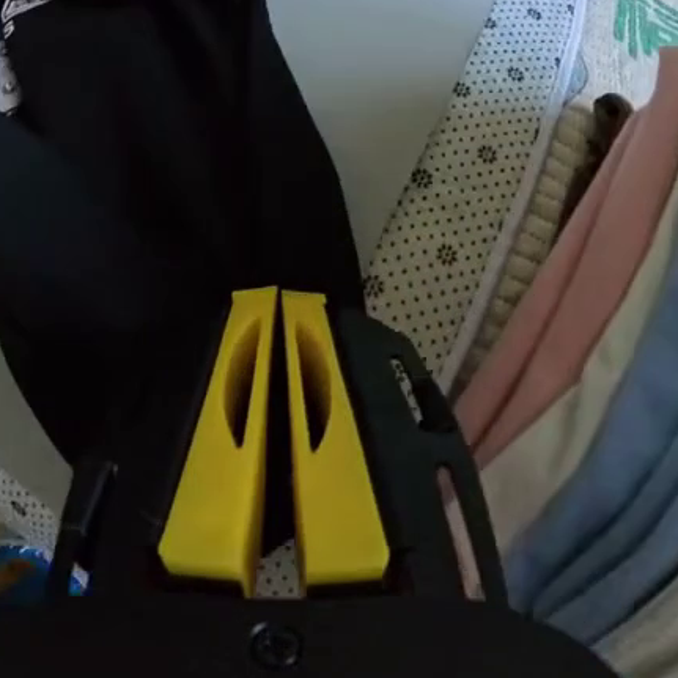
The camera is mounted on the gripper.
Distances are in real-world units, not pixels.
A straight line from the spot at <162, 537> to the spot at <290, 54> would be 0.25 m long.
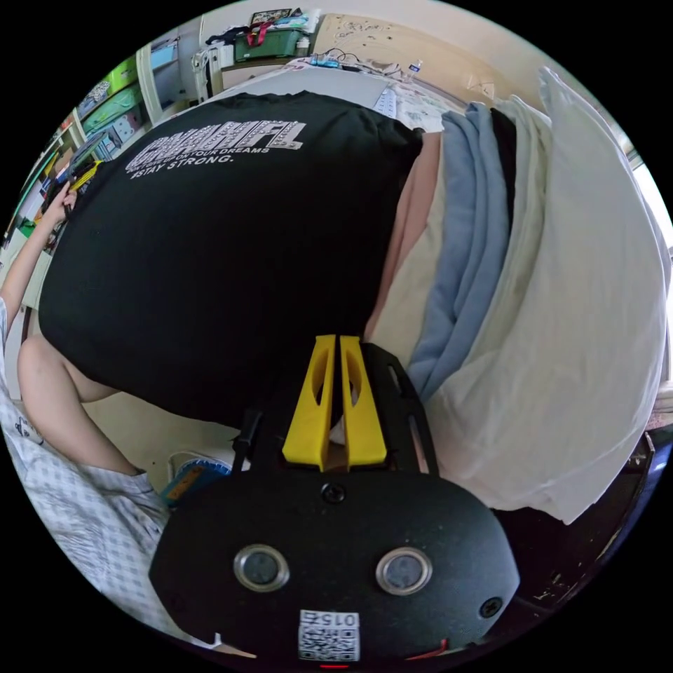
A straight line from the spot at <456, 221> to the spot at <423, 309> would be 0.09 m long.
